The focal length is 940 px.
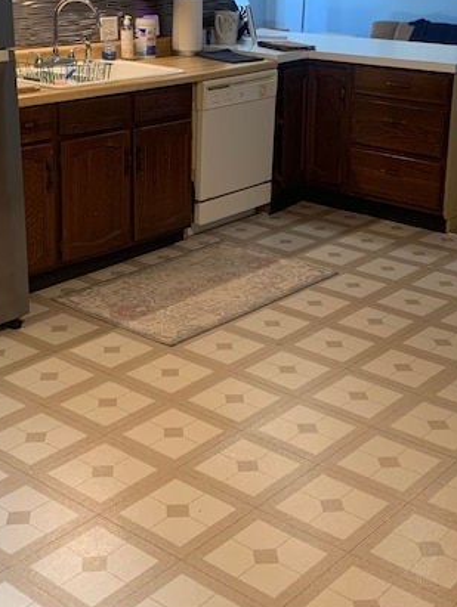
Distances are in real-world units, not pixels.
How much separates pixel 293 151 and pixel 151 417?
250cm

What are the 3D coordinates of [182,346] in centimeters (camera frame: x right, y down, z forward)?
(-17, 16, 356)

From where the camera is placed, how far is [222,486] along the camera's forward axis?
2.71 metres

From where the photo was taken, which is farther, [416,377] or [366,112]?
[366,112]

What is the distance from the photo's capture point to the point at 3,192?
11.4ft

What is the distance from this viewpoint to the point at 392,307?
393 centimetres

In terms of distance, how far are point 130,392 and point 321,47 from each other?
8.81 feet

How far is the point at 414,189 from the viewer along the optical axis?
484 cm

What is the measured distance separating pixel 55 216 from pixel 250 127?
4.23 ft

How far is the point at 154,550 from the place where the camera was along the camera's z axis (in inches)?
96.1

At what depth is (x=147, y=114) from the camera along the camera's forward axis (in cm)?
422

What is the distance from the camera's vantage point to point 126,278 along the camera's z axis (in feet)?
13.8

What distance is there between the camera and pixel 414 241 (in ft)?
15.6

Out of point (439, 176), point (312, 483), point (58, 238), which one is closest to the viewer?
point (312, 483)

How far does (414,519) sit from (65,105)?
2212 mm

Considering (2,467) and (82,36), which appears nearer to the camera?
(2,467)

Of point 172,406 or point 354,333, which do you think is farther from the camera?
point 354,333

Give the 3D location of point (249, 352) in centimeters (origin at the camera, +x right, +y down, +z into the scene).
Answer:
(8, 18, 352)

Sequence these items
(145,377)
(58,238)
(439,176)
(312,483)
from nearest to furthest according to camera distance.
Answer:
(312,483), (145,377), (58,238), (439,176)

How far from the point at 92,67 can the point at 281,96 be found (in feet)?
3.59

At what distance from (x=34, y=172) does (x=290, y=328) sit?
1.22 meters

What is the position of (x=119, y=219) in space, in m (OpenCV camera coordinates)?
(-0.50, -0.39, 4.25)

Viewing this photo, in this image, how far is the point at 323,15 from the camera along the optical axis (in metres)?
8.49
